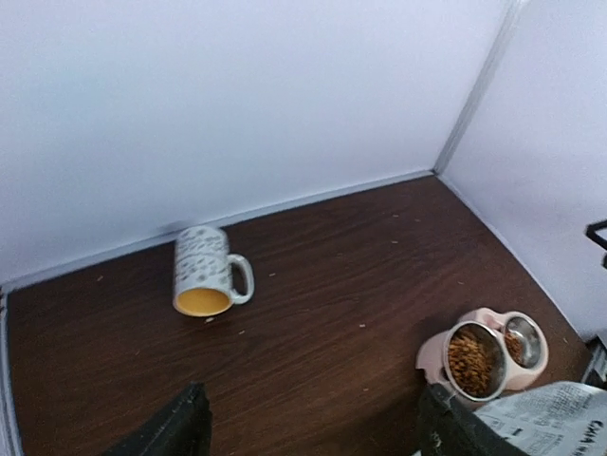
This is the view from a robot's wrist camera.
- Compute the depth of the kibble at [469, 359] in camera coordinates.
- 17.5 in
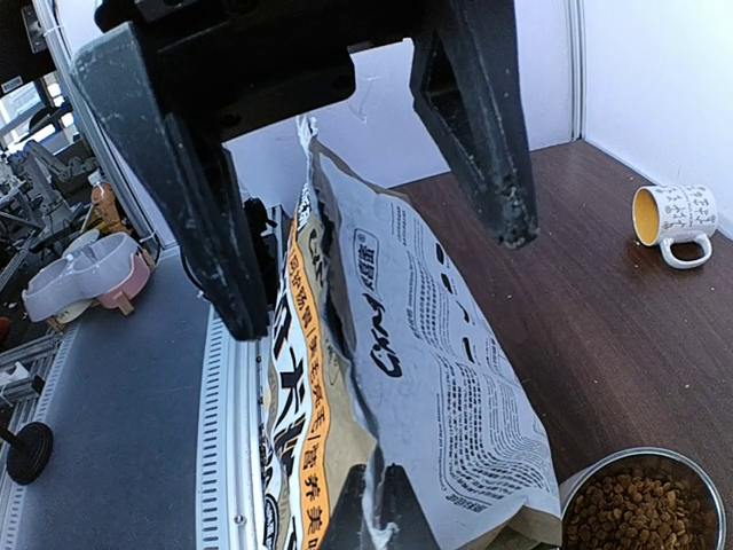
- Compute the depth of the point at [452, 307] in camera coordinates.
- 9.5 in
